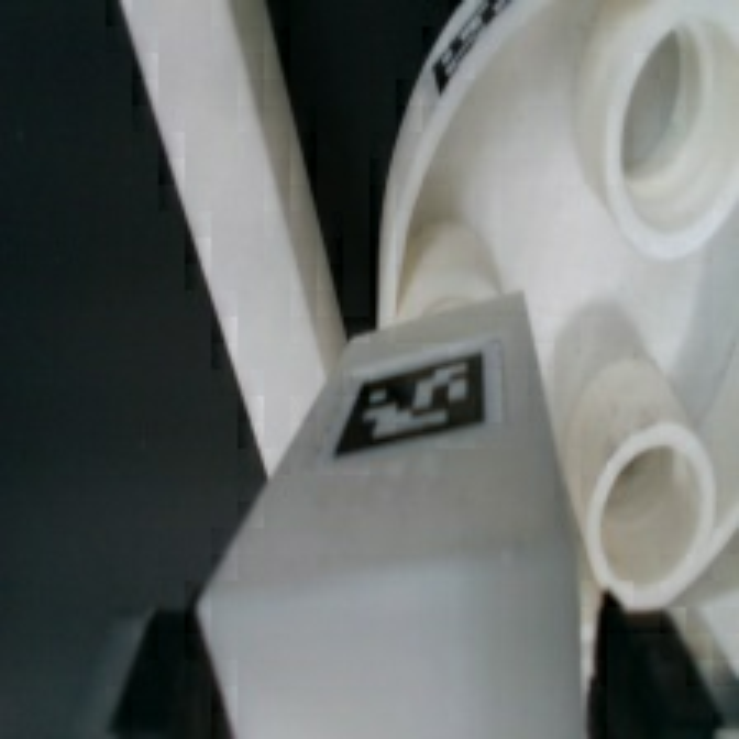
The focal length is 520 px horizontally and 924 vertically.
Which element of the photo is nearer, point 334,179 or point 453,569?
point 453,569

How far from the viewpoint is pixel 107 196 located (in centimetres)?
14.4

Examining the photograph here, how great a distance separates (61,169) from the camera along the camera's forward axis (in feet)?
0.467

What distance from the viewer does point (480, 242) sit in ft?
0.449

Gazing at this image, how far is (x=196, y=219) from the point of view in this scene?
0.114 meters

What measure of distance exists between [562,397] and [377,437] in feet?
0.321

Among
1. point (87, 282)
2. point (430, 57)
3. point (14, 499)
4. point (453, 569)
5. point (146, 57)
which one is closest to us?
point (453, 569)

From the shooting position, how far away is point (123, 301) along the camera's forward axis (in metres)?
0.153

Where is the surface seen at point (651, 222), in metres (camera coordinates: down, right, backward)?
(-0.018, 0.063, -0.118)

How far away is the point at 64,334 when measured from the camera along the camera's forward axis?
0.156m

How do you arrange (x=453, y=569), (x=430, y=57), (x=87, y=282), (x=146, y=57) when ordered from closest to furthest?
1. (x=453, y=569)
2. (x=146, y=57)
3. (x=430, y=57)
4. (x=87, y=282)

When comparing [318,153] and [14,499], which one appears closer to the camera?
[318,153]

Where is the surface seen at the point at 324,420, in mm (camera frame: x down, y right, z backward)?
(5, -8, -79)

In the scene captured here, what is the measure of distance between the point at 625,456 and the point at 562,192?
0.041 meters

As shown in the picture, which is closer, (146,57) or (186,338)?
(146,57)

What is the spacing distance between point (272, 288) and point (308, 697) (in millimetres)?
74

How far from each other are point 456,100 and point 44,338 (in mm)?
128

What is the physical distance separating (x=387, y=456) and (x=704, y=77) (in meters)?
0.105

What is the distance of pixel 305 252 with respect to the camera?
0.125m

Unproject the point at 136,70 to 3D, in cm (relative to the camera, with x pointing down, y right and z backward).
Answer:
(-4.2, -6.1, -13.5)

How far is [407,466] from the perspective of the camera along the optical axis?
61mm

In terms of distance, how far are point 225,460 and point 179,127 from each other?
2.94 inches

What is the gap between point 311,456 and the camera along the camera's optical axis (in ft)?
0.232
